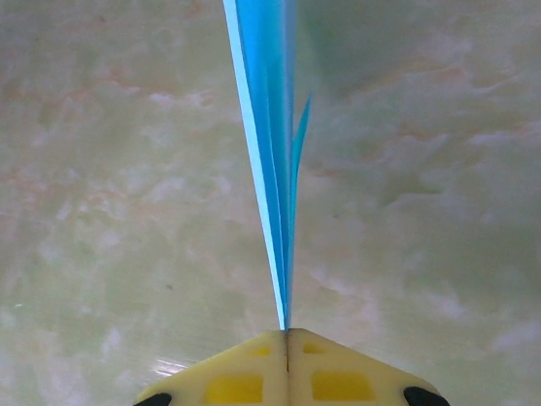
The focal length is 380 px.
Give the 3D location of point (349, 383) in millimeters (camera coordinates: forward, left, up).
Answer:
(72, -15, -34)

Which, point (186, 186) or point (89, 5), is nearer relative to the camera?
point (186, 186)

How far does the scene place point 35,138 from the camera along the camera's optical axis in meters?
0.250

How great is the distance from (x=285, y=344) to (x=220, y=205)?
133mm

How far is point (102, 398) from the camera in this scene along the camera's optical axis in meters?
0.219

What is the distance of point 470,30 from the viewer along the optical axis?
180 millimetres

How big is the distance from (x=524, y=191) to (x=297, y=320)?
12.2 centimetres

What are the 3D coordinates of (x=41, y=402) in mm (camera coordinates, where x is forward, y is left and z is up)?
(230, 139, -121)

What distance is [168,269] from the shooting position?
0.214m

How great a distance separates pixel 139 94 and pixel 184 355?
6.06 inches

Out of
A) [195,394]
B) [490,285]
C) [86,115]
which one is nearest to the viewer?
[195,394]

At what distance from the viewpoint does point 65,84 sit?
24.7 centimetres

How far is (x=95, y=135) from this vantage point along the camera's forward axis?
9.33 inches

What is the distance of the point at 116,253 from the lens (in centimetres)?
22.5

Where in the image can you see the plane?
(270, 132)

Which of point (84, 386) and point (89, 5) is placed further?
point (89, 5)

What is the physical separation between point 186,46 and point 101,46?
0.203ft

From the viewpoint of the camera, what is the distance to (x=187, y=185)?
0.215 metres
